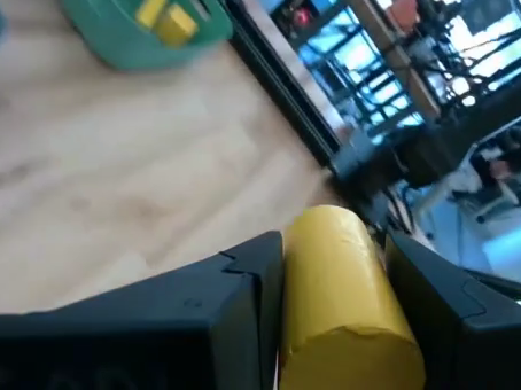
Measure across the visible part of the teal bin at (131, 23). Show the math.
Actual span ≈ 16.0 cm
Opposite edges: (74, 23), (231, 23)
Span in pixels = 231 - 74 = 157 px
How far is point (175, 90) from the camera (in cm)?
38.7
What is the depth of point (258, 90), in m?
0.521
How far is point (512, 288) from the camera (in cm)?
52.8
